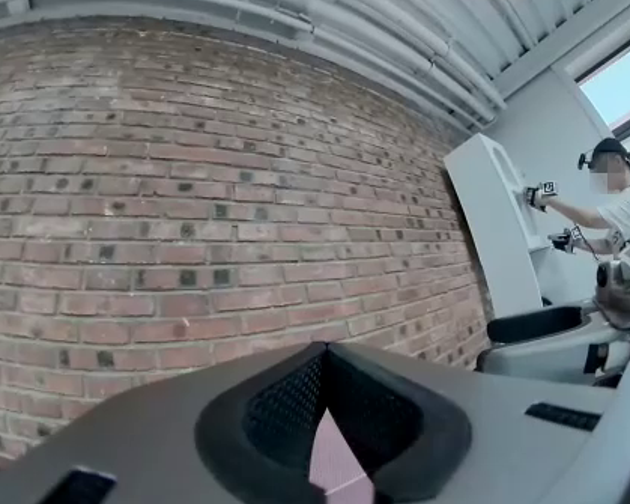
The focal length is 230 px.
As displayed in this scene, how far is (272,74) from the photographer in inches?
32.31

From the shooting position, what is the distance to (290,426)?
0.081 metres

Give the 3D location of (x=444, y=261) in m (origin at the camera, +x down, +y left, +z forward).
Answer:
(0.050, -0.590, 0.947)

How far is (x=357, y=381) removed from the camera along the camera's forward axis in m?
0.086

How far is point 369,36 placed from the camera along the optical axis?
892 mm

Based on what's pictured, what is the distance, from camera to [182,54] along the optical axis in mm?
643

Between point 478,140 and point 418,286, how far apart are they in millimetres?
847

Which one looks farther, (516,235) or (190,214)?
(516,235)

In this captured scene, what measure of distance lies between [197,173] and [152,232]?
0.202m

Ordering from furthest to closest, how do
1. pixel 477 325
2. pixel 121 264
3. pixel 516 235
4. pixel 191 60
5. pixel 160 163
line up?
pixel 477 325 > pixel 516 235 > pixel 191 60 > pixel 160 163 > pixel 121 264

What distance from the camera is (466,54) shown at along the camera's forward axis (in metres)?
1.275

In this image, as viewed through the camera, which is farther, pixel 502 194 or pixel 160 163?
pixel 502 194

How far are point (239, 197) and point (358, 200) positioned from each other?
42.5cm

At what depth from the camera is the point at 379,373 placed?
0.079 metres

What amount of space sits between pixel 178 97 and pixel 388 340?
3.495 feet

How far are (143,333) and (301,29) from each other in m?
1.392

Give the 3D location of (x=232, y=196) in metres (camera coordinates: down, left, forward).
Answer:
(-0.152, 0.232, 0.604)

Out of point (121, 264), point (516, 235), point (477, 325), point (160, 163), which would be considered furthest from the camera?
point (477, 325)

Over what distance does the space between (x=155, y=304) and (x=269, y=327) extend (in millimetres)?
272

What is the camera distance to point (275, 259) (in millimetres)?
611

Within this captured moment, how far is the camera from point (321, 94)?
3.004 feet

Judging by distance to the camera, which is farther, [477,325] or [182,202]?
[477,325]

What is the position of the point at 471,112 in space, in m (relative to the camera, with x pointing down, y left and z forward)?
(-1.225, -1.382, 1.519)
